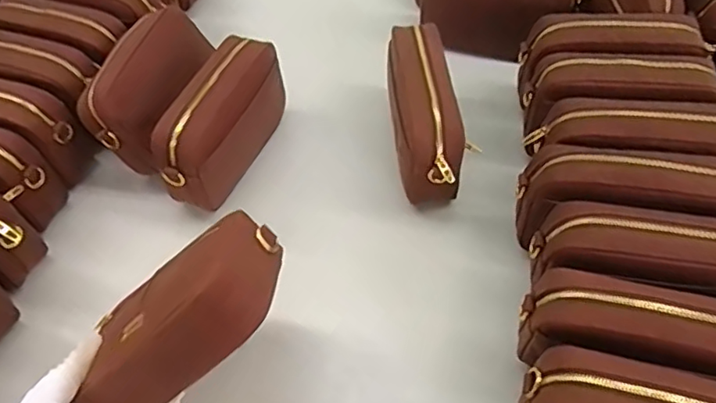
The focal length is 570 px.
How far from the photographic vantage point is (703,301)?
441 millimetres

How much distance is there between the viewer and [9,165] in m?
0.589

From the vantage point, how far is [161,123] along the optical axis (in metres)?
0.579

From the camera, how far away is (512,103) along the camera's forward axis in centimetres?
71.1

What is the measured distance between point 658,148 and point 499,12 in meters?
0.293

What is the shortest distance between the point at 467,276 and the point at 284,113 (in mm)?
311

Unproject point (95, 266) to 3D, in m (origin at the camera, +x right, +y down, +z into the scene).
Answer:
(-0.300, 0.075, 0.657)

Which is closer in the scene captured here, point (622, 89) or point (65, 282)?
point (622, 89)

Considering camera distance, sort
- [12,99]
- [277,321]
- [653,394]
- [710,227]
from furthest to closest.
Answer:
[12,99]
[277,321]
[710,227]
[653,394]

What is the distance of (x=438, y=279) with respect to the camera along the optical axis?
1.989 ft

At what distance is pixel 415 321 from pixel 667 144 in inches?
11.48

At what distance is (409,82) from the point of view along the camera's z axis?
23.59 inches

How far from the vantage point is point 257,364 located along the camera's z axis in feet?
1.816

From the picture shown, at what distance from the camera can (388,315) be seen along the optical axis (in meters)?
0.583

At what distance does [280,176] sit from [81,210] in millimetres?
233

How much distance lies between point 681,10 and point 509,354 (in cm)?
43.4

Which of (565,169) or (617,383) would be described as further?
(565,169)

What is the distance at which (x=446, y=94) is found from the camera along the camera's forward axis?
582mm

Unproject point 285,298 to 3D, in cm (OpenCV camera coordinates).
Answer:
(-7.2, 9.7, 57.6)

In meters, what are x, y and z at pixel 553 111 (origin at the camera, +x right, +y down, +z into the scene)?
(0.198, -0.091, 0.581)

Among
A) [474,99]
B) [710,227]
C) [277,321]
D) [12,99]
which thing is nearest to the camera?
[710,227]

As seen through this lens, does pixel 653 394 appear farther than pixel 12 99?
No

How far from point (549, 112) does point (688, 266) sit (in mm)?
204
